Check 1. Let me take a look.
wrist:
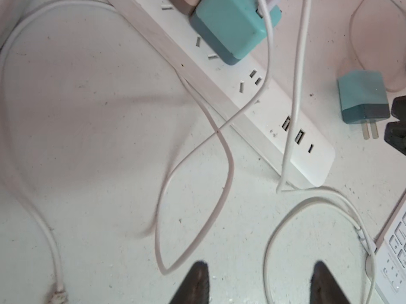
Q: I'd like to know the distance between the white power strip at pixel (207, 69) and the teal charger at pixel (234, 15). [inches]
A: 1.7 inches
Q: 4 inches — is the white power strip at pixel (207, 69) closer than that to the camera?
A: no
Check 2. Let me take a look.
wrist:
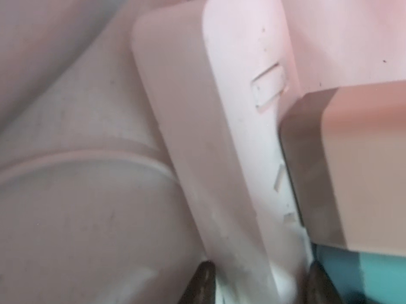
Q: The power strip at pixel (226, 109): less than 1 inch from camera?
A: no
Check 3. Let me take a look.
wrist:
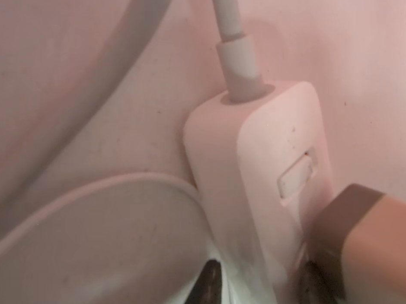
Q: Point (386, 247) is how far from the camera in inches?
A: 2.9 inches
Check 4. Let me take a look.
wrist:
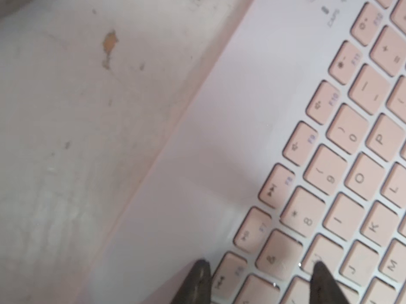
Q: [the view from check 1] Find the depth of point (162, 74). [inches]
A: 8.3 inches
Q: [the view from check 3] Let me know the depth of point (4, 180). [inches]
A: 2.9 inches
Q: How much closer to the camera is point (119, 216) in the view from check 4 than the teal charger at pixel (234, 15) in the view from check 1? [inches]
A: 2.3 inches
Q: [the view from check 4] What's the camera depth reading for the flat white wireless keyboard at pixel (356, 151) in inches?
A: 4.2 inches
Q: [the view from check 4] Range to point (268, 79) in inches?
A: 3.9 inches
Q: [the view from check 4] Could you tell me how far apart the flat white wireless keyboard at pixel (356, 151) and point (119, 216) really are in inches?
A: 3.5 inches
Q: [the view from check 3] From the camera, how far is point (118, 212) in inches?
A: 3.5 inches
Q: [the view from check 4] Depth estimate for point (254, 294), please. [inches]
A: 4.4 inches
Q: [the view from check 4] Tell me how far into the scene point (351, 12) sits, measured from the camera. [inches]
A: 3.8 inches
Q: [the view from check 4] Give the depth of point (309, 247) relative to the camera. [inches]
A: 4.4 inches
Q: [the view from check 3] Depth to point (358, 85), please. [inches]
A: 6.0 inches
